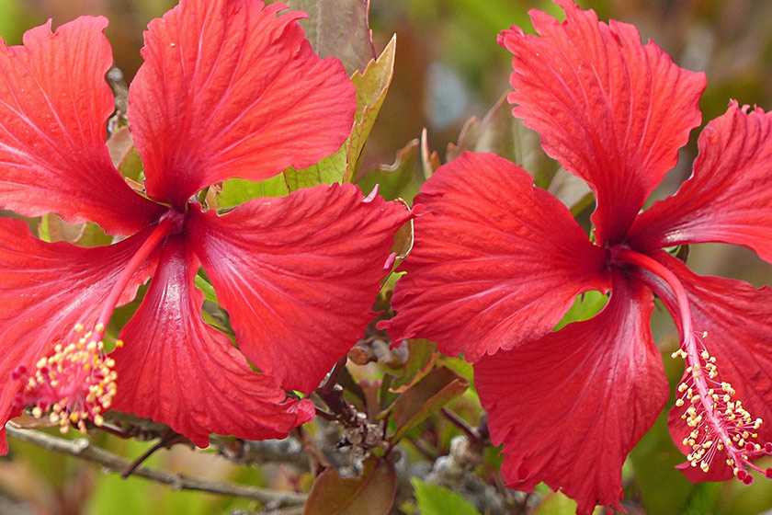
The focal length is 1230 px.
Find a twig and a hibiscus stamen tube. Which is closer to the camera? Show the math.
Twig: at (152, 473), depth ~ 41.3 cm
Hibiscus stamen tube: at (85, 357), depth ~ 29.8 cm
Depths: 29.8 < 41.3
Closer to the camera: hibiscus stamen tube
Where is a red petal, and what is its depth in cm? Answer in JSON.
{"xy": [491, 259], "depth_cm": 31.7}
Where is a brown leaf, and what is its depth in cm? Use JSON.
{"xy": [425, 398], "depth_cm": 35.5}
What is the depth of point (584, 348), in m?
0.327
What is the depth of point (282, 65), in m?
0.308
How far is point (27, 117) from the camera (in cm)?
31.2
